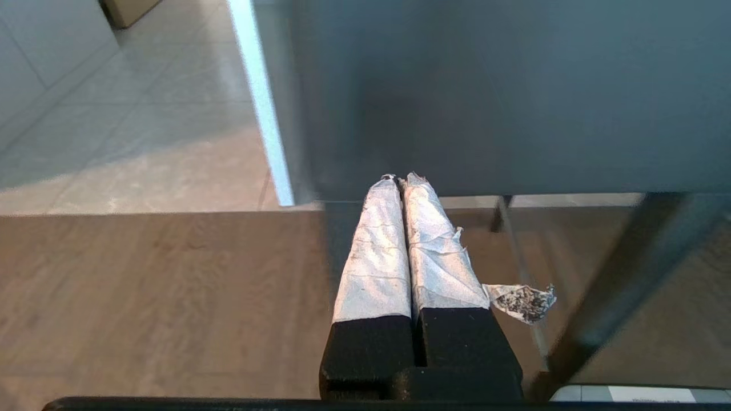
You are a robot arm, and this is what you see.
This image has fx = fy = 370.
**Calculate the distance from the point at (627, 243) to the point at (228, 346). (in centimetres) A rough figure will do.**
About 74 centimetres.

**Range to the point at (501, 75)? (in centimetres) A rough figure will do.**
About 21 centimetres.

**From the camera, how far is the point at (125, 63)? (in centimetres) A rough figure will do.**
About 176 centimetres.

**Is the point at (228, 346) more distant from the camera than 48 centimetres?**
Yes.

